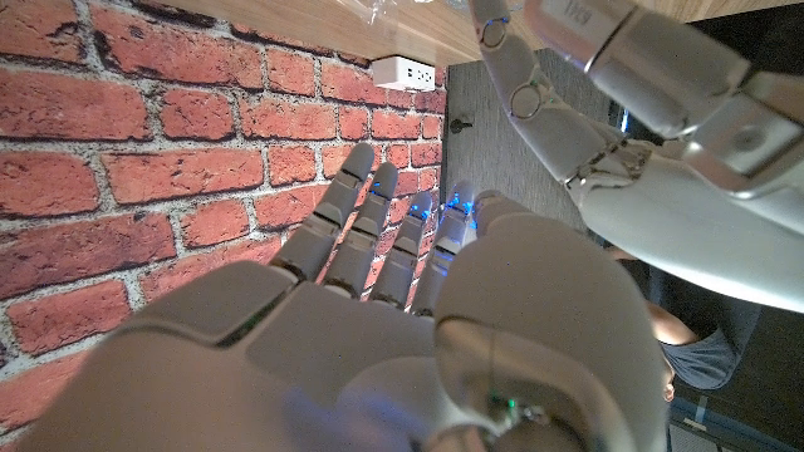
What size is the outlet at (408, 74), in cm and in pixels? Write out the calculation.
Actual span ≈ 14.0 cm
Edge pixels: (373, 74), (434, 74)
Apparent span = 434 - 373 = 61 px
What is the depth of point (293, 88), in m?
0.48
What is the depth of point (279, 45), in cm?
44.7
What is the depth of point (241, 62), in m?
0.41
